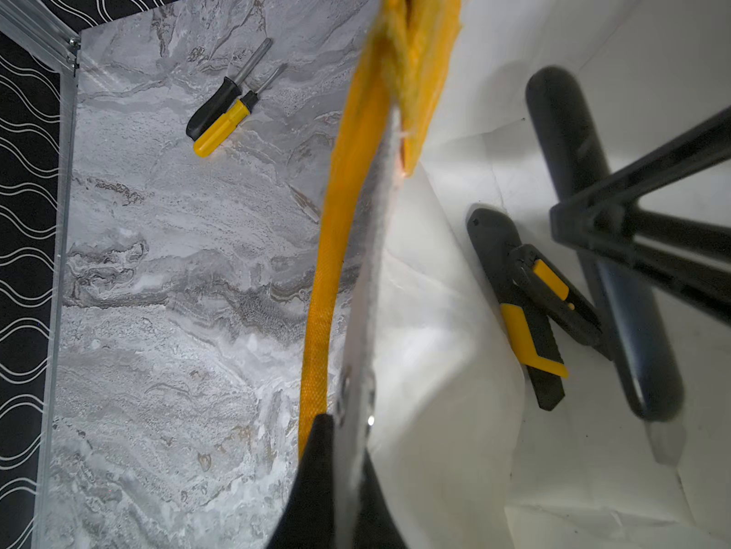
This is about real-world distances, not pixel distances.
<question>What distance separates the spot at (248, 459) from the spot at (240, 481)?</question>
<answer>1.9 centimeters</answer>
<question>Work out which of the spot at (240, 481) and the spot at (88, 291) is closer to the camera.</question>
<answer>the spot at (240, 481)</answer>
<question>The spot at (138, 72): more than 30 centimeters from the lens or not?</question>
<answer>yes</answer>
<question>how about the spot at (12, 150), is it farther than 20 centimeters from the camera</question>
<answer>yes</answer>
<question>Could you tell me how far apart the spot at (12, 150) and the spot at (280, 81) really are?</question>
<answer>35.2 centimeters</answer>
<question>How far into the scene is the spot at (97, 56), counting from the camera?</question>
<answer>37.3 centimeters</answer>
